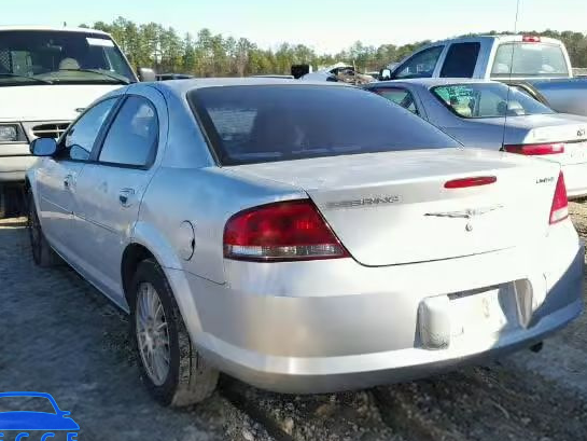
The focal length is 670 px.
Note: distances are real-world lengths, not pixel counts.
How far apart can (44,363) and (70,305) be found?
1019 millimetres

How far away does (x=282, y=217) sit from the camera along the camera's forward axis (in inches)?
98.1

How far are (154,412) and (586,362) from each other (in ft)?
7.40

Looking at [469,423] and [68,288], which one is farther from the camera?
[68,288]

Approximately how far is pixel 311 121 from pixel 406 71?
7.64 metres

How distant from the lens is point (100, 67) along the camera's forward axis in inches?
320

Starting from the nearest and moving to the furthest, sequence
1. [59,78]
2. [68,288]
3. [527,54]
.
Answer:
[68,288] → [59,78] → [527,54]

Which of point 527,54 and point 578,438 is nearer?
point 578,438

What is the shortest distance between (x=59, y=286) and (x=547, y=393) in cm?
359

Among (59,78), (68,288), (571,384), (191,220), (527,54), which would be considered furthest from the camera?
(527,54)

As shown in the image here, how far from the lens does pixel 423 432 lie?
2912 millimetres

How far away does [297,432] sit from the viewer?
2958 millimetres

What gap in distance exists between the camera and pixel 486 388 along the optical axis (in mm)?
3295

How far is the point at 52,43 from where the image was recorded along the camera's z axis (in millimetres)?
7960

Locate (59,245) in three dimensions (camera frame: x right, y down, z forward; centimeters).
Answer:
(-170, 18, 489)

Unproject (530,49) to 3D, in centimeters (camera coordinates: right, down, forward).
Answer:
(355, -257, 1011)

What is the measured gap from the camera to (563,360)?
360 cm

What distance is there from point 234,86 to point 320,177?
1.23m

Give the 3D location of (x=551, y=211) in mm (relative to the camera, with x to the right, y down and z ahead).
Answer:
(1138, -38, 2960)

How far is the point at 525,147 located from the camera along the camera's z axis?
5.94m

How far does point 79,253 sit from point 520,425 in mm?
2905

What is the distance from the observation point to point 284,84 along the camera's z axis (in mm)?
3830
